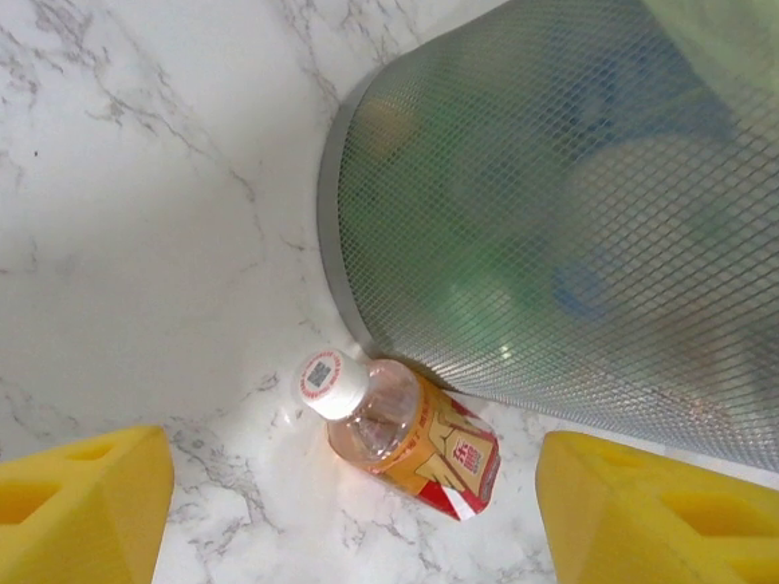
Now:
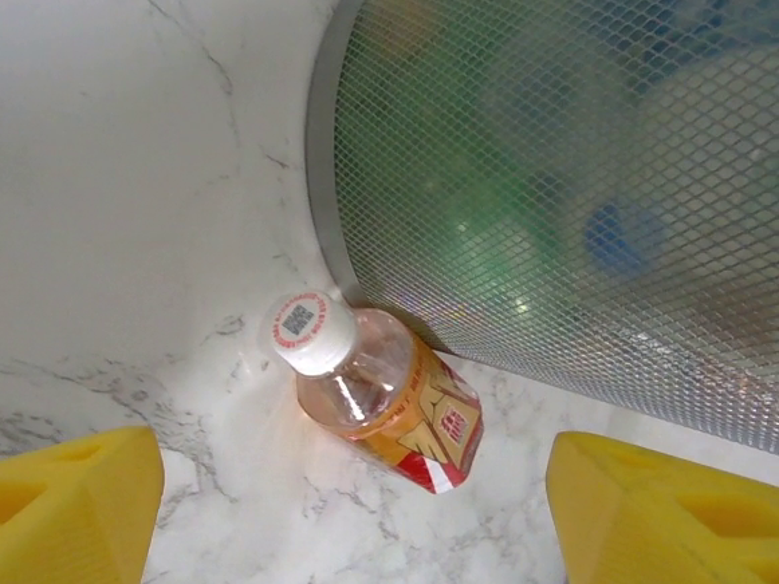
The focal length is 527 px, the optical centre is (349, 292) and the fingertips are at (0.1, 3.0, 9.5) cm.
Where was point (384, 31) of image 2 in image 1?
[370, 136]
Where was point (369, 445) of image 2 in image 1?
[390, 476]
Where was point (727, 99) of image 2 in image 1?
[624, 183]
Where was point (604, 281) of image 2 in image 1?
[570, 324]
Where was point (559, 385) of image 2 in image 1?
[559, 416]
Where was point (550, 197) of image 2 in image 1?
[519, 257]
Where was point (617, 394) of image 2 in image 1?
[598, 419]
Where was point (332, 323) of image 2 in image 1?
[346, 375]
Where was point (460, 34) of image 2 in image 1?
[428, 134]
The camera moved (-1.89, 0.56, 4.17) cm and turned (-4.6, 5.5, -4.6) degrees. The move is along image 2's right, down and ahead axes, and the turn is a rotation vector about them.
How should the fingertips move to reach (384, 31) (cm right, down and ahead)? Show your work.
Same point in image 1: (370, 136)
Lens distortion: small
Without the rotation = (370, 136) rotated by (4.6, -5.5, 4.6) degrees = (334, 89)
Parallax in y = 89 − 31 = 58 px
Pixels from centre = 89 − 292 = -203 px
Depth = (focal length × move down − pixels from centre × move ahead) ÷ parallax = (527 × 0.56 − (-203) × 4.17) ÷ 58 = (295.12 − (-846.51)) ÷ 58 = 1141.63 ÷ 58 = 19.7 cm
Right of the camera = (x − centre x) × depth ÷ focal length = (384 − 349) × 19.7 ÷ 527 = 1.3 cm
Down from the camera = (y − centre y) × depth ÷ focal length = (31 − 292) × 19.7 ÷ 527 = -9.8 cm
Offset = (right, down, depth) − fingertips = (1.3, -9.8, 19.7) − (0.1, 3.0, 9.5) = (1.2, -12.8, 10.2) cm
Between the fingers? no
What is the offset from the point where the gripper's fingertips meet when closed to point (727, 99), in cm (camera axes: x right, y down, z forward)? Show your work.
Same point in image 1: (624, 183)
Lens distortion: small
Without the rotation = (624, 183) rotated by (4.6, -5.5, 4.6) degrees = (576, 164)
Parallax in x = 576 − 727 = -151 px
Pixels from centre = 576 − 349 = 227 px
Depth = (focal length × move right − pixels from centre × move ahead) ÷ parallax = (527 × (-1.89) − 227 × 4.17) ÷ (-151) = (-996.03 − 946.59) ÷ (-151) = -1942.62 ÷ (-151) = 12.9 cm
Right of the camera ≈ 9.4 cm
Down from the camera ≈ -4.8 cm
Offset = (right, down, depth) − fingertips = (9.4, -4.8, 12.9) − (0.1, 3.0, 9.5) = (9.3, -7.8, 3.4) cm
Between the fingers? no
